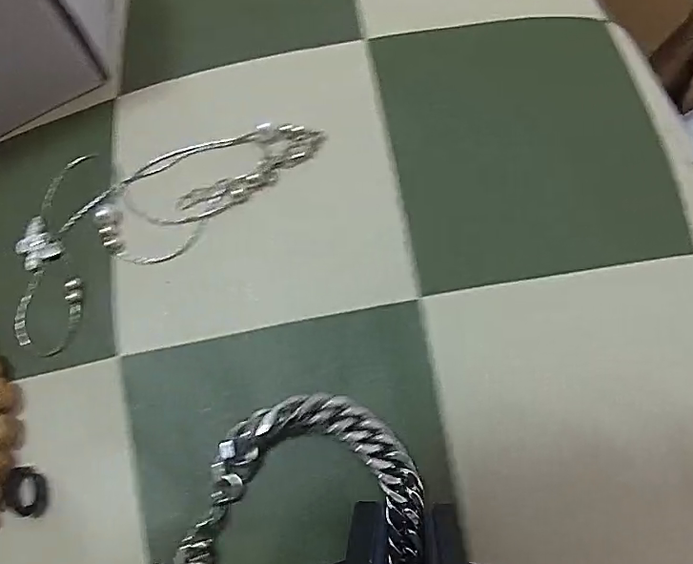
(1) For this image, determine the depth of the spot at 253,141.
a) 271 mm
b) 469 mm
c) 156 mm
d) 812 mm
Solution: c
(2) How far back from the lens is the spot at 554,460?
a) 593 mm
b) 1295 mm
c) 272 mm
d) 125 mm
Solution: d
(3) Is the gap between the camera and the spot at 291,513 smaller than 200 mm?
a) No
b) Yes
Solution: b
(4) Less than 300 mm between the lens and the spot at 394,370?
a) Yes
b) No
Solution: a
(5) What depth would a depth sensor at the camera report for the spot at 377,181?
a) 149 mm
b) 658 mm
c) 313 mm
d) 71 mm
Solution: a
